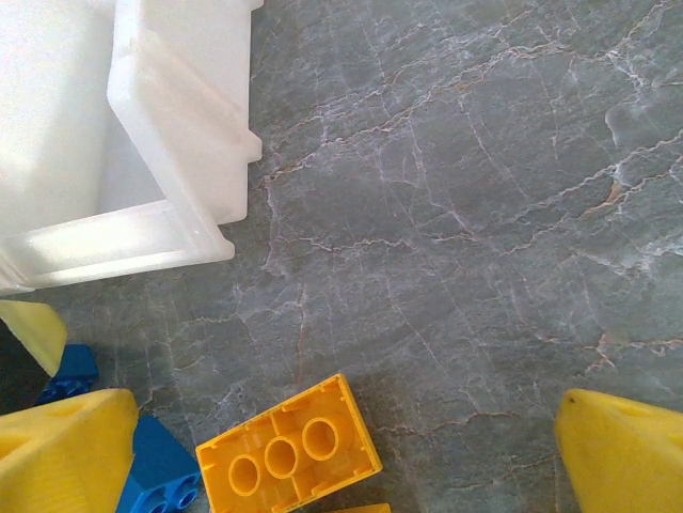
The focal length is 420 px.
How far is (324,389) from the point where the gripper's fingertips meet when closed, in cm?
4.8

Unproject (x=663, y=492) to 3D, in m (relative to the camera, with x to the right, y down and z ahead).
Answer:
(0.049, 0.037, 0.064)

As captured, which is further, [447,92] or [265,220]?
[265,220]

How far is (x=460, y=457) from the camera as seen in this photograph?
0.455ft

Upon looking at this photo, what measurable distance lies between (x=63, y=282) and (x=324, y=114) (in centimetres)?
14.6

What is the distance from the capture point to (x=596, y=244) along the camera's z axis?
137 mm

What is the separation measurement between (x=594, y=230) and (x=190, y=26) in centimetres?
16.8

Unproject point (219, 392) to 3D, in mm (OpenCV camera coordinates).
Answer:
(-55, 61, 181)

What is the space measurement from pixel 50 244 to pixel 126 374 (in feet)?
0.233

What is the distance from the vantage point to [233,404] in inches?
6.95

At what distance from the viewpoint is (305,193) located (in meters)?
0.186

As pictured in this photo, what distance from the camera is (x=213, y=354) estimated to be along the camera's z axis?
18.6 centimetres

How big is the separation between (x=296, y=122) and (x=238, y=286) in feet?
0.267

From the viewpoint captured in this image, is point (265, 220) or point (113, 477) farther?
point (265, 220)

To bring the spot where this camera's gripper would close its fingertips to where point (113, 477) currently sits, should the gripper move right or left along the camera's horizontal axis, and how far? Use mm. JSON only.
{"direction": "left", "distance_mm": 48}

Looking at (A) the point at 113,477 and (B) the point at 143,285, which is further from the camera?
(B) the point at 143,285

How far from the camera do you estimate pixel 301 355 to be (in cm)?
16.9

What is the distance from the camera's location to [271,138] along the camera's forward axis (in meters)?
0.201

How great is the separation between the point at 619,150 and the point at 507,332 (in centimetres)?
7.3

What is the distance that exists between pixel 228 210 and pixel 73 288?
122 mm

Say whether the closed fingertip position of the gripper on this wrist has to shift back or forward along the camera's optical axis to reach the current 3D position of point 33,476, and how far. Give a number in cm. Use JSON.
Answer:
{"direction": "back", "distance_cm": 2.9}

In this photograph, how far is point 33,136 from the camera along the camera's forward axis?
0.205 meters

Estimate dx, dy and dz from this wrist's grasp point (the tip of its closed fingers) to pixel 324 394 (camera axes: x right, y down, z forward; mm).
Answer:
(-7, 13, 49)

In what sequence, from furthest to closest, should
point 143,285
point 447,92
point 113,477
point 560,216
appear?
point 143,285
point 447,92
point 560,216
point 113,477

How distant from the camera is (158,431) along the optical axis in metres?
0.182

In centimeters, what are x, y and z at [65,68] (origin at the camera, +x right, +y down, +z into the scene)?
(-15.4, -10.1, 22.6)

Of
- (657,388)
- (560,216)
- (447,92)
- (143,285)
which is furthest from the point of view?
(143,285)
